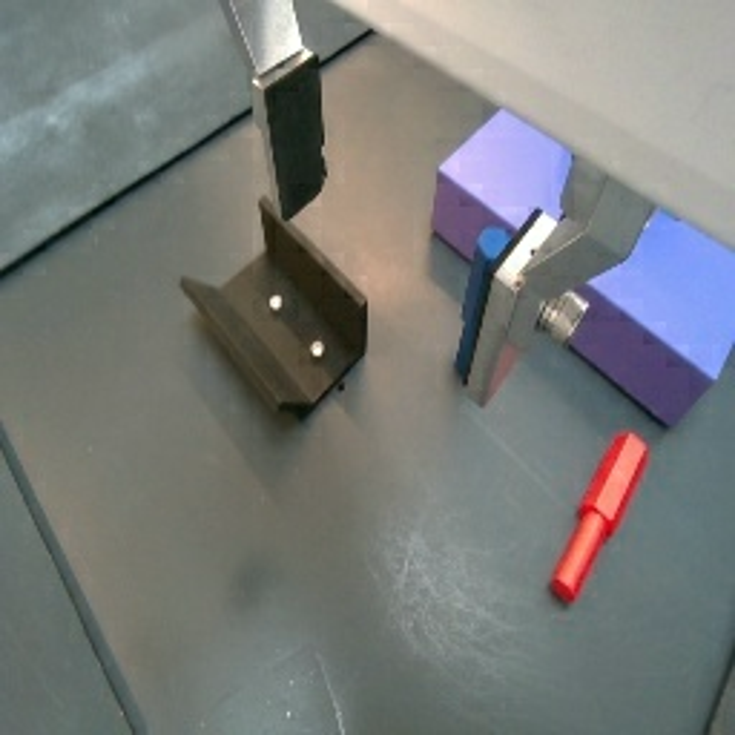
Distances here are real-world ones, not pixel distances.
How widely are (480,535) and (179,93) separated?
429 millimetres

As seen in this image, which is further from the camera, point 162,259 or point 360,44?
point 360,44

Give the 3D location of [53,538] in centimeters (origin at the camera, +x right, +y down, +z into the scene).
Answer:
(-20.2, 8.5, 29.3)

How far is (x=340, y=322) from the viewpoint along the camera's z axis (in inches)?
13.89

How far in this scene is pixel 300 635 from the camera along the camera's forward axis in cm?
26.8

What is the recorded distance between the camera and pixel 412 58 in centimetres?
55.2

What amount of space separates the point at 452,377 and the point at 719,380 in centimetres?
21.1

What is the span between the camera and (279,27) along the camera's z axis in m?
0.144

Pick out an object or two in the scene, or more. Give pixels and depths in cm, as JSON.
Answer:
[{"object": "small red peg", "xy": [601, 518], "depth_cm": 28.3}, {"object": "fixture", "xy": [282, 334], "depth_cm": 35.8}]

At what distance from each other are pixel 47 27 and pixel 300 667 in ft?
1.503

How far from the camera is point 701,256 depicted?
13.09 inches

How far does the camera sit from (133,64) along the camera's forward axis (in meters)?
0.436

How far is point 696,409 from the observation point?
0.338 m

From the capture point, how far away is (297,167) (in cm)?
16.8

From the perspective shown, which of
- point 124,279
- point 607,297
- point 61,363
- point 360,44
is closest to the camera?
point 607,297

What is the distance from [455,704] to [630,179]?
252 millimetres

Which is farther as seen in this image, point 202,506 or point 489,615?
point 202,506

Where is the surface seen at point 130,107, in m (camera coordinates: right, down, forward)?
(-0.225, -0.192, 0.436)
